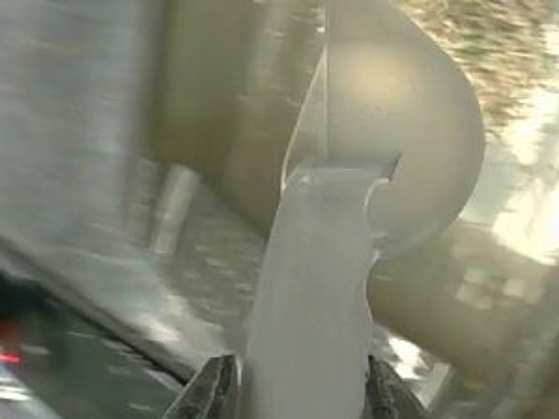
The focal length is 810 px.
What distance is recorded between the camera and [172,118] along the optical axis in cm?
42.1

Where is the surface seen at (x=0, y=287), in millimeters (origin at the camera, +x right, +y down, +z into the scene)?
(-242, 69, 707)

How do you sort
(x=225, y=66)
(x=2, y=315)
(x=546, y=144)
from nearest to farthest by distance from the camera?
1. (x=546, y=144)
2. (x=225, y=66)
3. (x=2, y=315)

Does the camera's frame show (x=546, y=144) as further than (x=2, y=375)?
No

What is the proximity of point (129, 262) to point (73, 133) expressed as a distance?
10.2 cm

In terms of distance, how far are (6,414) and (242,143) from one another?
0.452 metres

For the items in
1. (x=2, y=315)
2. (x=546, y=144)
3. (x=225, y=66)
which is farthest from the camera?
(x=2, y=315)

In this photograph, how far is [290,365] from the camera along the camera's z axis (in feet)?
0.448

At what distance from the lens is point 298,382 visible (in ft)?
0.439

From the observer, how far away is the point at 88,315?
63.1 centimetres

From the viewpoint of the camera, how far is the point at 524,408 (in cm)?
31.6

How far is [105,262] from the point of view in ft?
1.967

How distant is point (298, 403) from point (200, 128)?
1.050ft

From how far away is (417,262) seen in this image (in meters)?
0.392

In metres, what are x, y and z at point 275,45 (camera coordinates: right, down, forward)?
(-0.002, -0.085, 0.435)

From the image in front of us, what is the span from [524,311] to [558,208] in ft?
0.155

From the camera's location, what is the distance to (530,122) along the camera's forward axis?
1.122 ft

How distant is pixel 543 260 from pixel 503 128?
60 mm

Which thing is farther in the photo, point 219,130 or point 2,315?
point 2,315

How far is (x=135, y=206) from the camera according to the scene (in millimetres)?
424

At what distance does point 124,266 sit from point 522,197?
0.323m

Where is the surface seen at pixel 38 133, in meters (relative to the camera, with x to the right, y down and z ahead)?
(-0.182, -0.056, 0.625)
